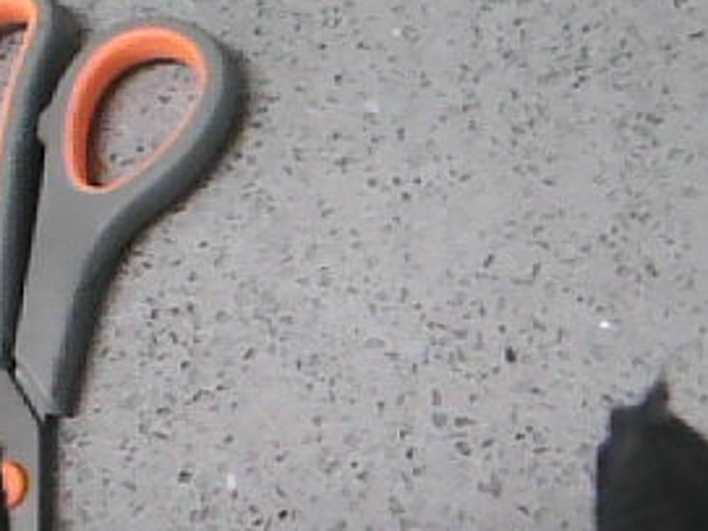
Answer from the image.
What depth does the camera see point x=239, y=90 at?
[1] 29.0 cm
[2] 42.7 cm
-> 1
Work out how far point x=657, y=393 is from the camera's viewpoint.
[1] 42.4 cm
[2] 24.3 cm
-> 2
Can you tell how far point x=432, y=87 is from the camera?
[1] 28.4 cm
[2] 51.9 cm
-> 1
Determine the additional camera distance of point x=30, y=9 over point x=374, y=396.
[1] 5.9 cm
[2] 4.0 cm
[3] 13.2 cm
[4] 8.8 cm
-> 2
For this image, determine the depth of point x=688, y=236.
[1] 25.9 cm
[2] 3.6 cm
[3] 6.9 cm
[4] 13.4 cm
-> 1
